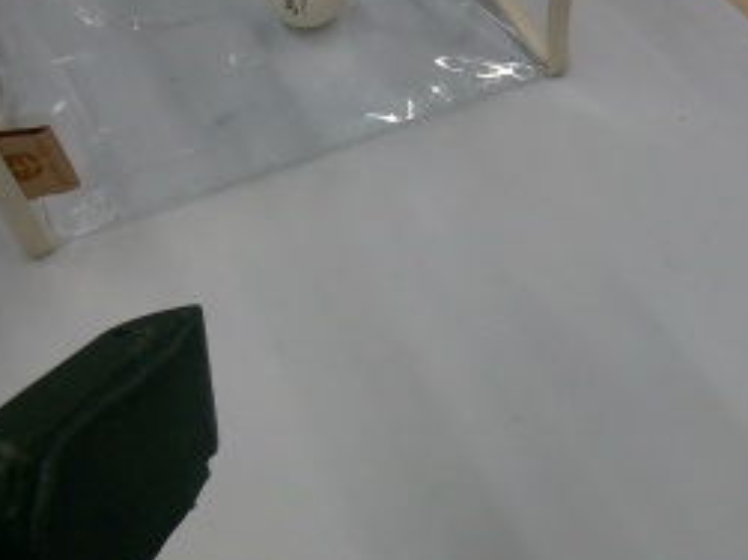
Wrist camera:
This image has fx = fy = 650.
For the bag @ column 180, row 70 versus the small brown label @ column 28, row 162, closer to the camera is the small brown label.
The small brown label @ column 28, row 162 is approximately 1.8 centimetres in width.
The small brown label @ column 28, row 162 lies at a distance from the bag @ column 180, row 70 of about 10.6 centimetres.
